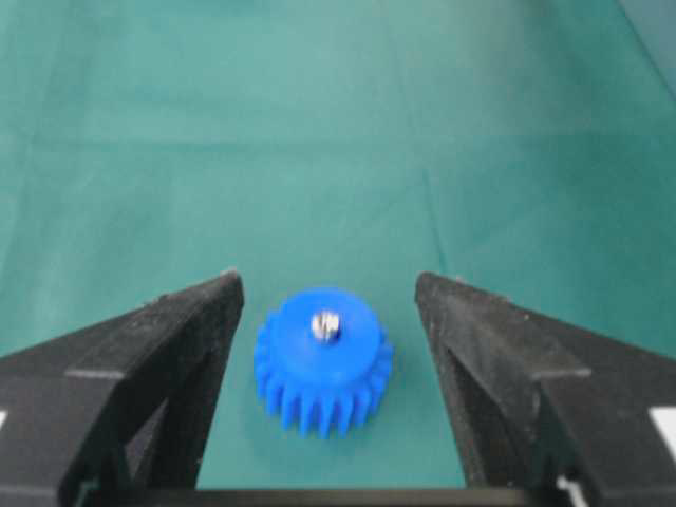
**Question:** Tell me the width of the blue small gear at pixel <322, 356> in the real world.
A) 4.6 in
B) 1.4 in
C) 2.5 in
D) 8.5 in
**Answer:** C) 2.5 in

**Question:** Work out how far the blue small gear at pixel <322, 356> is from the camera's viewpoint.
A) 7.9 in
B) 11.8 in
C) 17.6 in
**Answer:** B) 11.8 in

